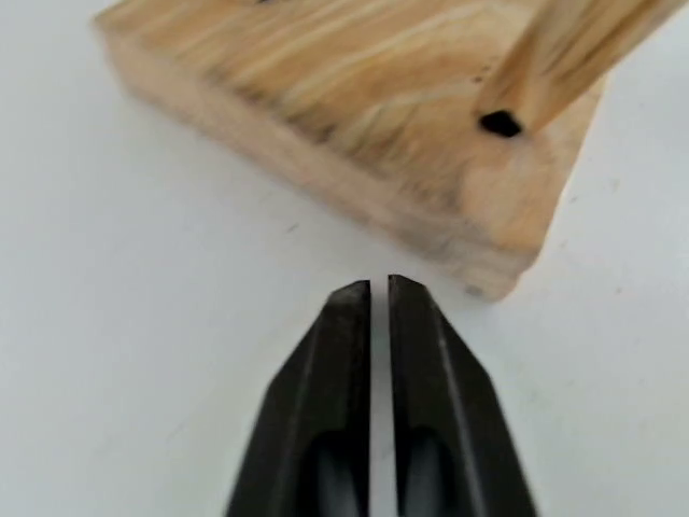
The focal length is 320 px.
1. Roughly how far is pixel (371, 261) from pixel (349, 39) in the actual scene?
2.8 inches.
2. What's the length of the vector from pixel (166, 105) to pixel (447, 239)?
4.3 inches.
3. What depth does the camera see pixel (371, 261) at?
4.0 inches.
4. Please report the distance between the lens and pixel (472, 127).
3.5 inches.
